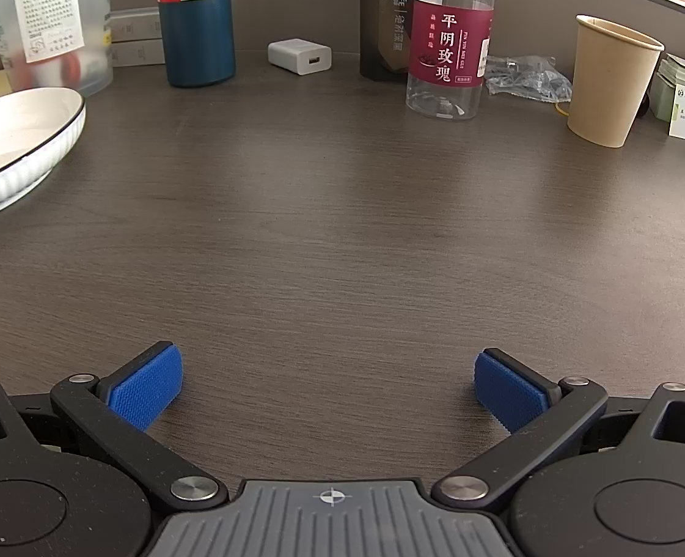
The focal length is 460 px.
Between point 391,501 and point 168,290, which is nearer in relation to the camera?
point 391,501

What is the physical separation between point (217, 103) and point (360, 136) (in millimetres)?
127

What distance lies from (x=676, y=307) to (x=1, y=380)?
30.4cm

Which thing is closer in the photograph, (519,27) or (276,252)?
(276,252)

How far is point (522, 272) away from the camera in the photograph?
0.656 feet

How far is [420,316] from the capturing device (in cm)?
18.0

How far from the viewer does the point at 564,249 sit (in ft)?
0.702

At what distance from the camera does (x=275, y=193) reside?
240 mm

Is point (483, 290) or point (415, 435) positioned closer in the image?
point (415, 435)

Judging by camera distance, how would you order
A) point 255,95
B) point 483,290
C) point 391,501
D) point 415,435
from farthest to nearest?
1. point 255,95
2. point 483,290
3. point 415,435
4. point 391,501

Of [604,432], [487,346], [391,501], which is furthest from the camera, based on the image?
[487,346]

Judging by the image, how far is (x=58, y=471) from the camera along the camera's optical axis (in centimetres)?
5.9

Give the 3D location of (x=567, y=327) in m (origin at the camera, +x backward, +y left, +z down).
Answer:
(-0.175, -0.094, 0.022)

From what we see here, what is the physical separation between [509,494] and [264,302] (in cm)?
13.4

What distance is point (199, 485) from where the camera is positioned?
64mm

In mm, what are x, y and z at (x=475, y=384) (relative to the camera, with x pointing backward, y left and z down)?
(-147, -45, 36)

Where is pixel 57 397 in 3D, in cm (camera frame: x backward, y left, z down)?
(-8.1, 6.0, 2.6)

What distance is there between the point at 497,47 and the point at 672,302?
34.8 centimetres

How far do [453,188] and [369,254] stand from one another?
78mm

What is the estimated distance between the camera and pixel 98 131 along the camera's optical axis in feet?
0.995

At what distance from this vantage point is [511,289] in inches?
7.55

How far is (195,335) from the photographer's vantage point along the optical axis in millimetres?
167

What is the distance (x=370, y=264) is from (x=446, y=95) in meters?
0.180
